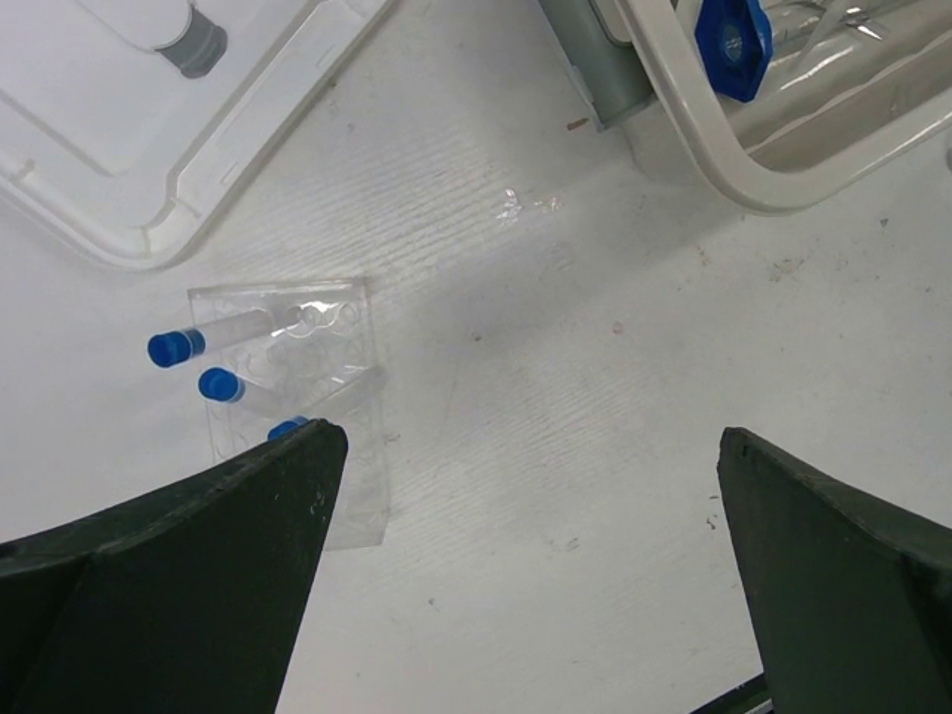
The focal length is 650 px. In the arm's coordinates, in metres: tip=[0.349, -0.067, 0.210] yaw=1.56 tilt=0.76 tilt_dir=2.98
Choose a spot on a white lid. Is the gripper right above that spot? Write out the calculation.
White lid: pixel (118, 145)
Spot straight below the gripper: (490, 347)
Gap right in the image ≈ -0.178 m
Gap up in the image ≈ 0.099 m
Image right, in the arm's axes = (cos(yaw), sin(yaw)) = (cos(1.56), sin(1.56)) = (0.011, 1.000)
Image up, in the arm's axes = (-sin(yaw), cos(yaw)) = (-1.000, 0.011)
Move = gap right × image right + gap up × image up = -0.178 × (0.011, 1.000) + 0.099 × (-1.000, 0.011) = (-0.101, -0.177) m
Goal = tip + move = (0.349, -0.067) + (-0.101, -0.177) = (0.248, -0.244) m
Distance to move = √((-0.101)² + (-0.177)²) = 0.204 m
Lined up (within 0.02 m)? 0.204 ≥ 0.02, so no
